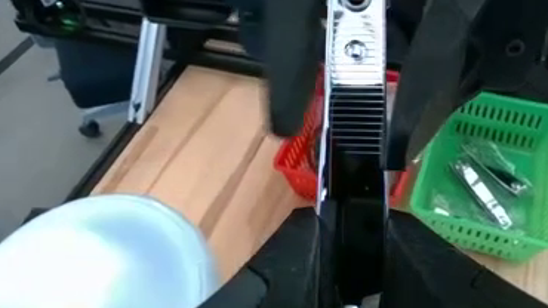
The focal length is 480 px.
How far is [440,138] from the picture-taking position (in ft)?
1.528

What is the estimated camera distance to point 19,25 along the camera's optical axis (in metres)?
0.709

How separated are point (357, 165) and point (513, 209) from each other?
1.251 feet

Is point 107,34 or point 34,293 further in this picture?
point 107,34

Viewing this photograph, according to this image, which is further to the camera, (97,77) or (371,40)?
(97,77)

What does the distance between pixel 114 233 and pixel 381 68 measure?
0.150 m

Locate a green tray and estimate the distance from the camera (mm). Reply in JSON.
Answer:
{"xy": [533, 196], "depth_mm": 423}

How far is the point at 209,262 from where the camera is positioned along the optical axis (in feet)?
0.658

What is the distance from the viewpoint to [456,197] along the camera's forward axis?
43.9 centimetres

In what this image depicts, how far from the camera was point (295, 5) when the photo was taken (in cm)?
11.4

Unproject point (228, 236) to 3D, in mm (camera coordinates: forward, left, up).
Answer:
(451, 41, -76)

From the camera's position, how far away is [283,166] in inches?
16.89

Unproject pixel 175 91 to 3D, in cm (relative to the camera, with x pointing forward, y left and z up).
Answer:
(59.0, 11.8, 7.7)

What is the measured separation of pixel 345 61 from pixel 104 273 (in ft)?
0.471

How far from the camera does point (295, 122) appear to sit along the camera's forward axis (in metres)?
0.109

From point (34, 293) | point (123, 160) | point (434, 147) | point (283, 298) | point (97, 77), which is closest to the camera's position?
point (283, 298)

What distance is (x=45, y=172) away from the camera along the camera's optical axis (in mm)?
1659

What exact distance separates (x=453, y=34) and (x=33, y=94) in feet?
6.872
